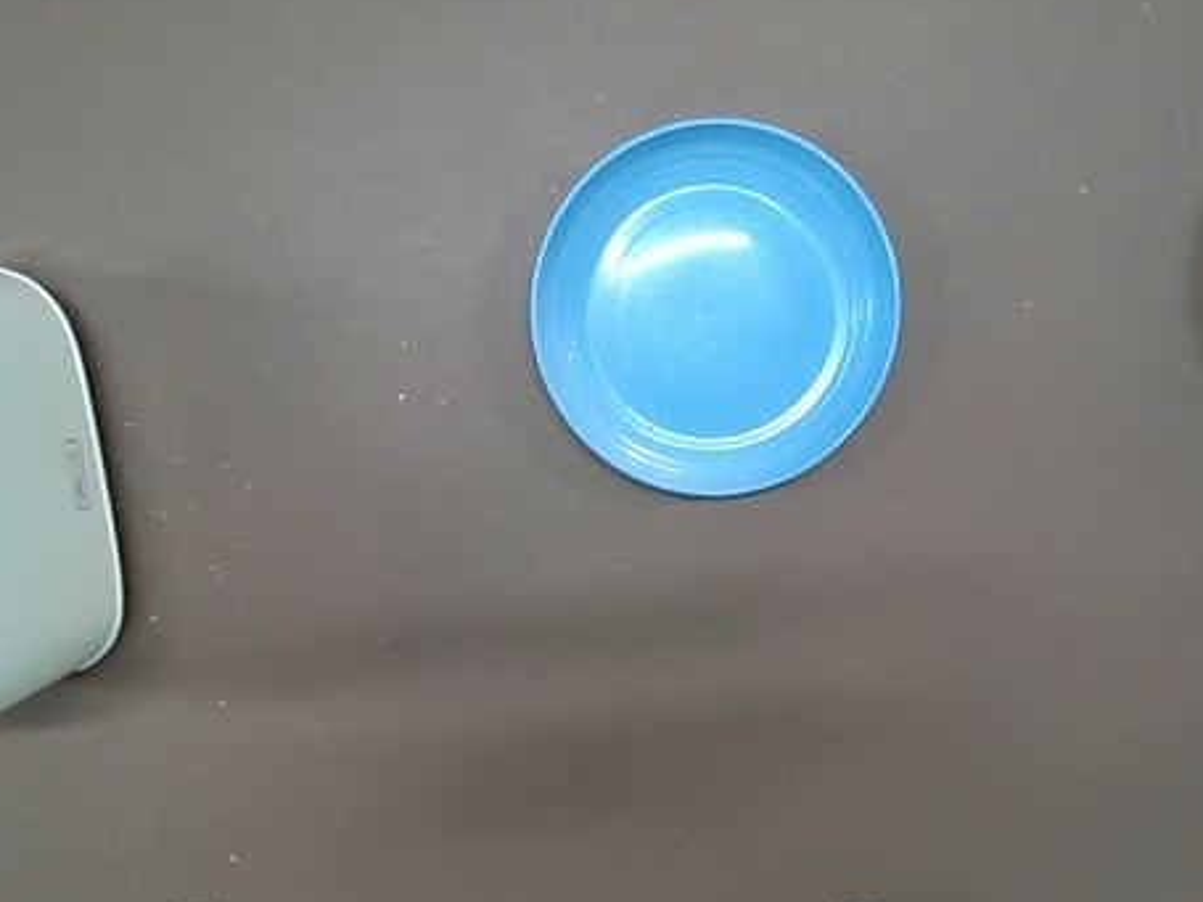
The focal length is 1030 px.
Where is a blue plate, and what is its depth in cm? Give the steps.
Pixel: (715, 287)
Opposite edges: (715, 120), (715, 495)
Apparent size = 495 - 120 = 375 px
Real size ≈ 19.9 cm
Distance = focal length · real size / apparent size = 1030 · 19.9 / 375 = 54.7 cm
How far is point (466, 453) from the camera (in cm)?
58.6
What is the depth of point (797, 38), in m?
0.545
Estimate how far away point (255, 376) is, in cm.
57.8
